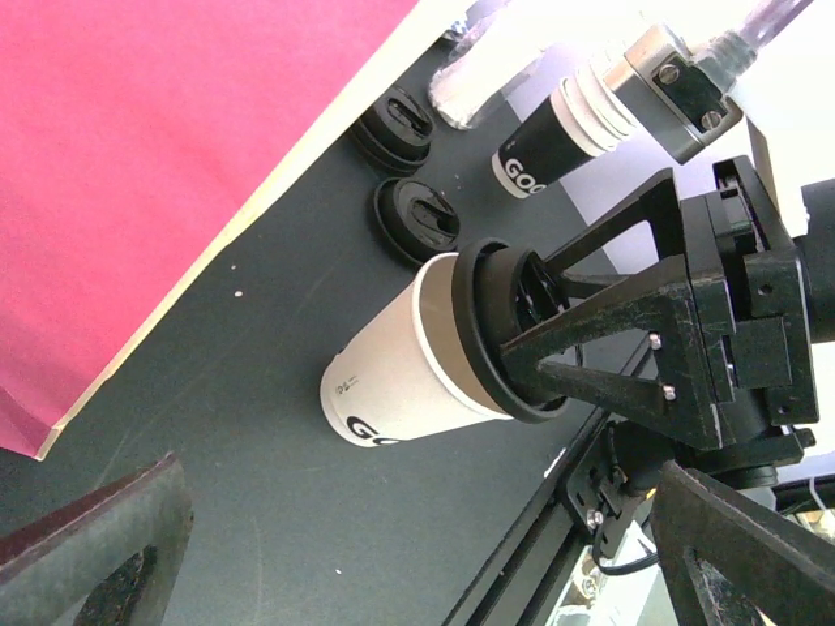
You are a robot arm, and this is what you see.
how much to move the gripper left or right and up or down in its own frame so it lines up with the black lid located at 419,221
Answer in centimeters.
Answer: 0.6 cm left, 3.6 cm down
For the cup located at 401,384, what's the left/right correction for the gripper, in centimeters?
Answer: 1.1 cm left
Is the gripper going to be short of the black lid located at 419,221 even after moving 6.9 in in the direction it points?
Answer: Yes
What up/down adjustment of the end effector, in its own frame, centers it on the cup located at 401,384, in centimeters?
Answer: 6.0 cm down
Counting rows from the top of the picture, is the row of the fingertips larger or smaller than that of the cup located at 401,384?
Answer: Larger
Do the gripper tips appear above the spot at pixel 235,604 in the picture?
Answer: Yes
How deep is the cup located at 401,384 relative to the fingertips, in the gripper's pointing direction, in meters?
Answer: 0.129 m
